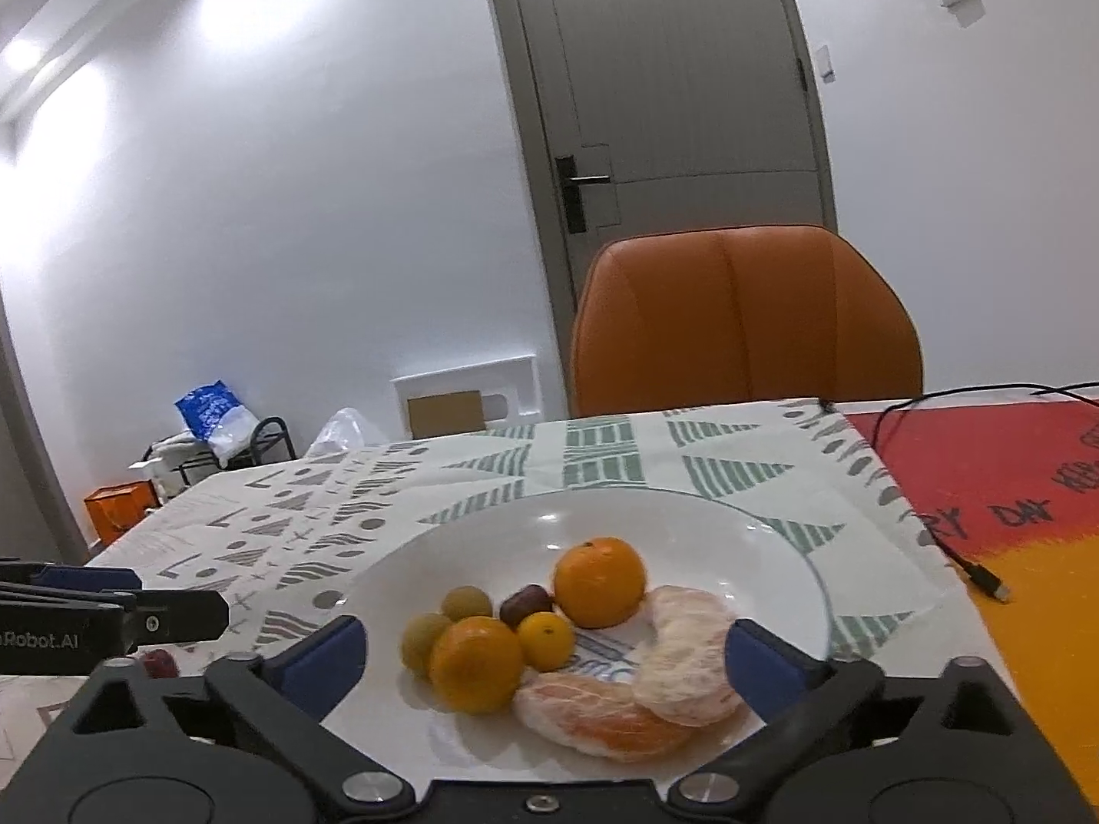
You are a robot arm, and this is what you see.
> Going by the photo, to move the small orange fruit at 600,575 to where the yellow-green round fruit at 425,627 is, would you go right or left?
Left
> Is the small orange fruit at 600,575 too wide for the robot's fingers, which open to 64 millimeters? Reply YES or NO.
NO
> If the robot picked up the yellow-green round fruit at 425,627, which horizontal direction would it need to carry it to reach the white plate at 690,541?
Right
